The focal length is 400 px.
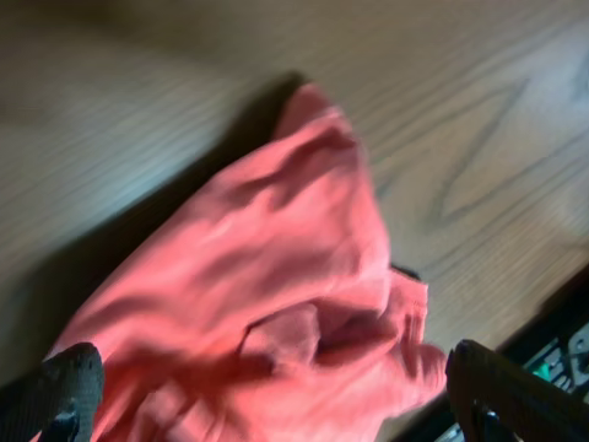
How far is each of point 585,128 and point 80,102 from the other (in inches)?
12.51

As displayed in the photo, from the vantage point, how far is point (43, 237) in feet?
0.527

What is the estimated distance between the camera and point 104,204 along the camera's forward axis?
0.167m

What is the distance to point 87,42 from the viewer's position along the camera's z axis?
0.478 feet

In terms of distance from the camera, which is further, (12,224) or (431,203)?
(431,203)

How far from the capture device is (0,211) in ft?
0.495

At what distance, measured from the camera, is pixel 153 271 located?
16.5cm

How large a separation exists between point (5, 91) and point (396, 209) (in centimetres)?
19.6

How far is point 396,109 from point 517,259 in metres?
0.166

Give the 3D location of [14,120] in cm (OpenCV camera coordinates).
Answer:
(-10.5, -3.7, 14.4)

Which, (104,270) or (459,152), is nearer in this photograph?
(104,270)

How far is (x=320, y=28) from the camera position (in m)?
0.183

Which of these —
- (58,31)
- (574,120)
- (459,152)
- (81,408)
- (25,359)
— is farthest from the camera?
(574,120)

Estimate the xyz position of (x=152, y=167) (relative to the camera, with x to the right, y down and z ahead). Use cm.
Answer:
(-6.2, -2.3, 17.0)

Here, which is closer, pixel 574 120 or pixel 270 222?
pixel 270 222

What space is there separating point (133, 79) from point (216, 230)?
6.9 centimetres

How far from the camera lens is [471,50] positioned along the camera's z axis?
8.80 inches

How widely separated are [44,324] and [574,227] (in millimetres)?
365

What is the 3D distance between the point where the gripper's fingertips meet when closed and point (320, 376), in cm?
11.3

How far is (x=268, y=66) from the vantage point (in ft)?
0.585

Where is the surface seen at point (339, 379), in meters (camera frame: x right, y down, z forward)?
(0.022, 0.080, 0.202)

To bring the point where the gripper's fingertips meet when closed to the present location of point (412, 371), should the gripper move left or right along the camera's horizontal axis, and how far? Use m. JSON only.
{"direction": "right", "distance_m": 0.069}

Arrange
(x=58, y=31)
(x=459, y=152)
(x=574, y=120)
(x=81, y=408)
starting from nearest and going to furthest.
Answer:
1. (x=81, y=408)
2. (x=58, y=31)
3. (x=459, y=152)
4. (x=574, y=120)

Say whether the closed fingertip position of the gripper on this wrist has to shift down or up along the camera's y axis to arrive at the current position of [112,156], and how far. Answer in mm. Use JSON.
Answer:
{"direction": "up", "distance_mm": 61}

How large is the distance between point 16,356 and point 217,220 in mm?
110

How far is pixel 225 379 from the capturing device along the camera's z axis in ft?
0.609

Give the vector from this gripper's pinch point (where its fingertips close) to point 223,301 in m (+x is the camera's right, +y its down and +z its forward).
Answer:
(-0.027, 0.002, 0.083)
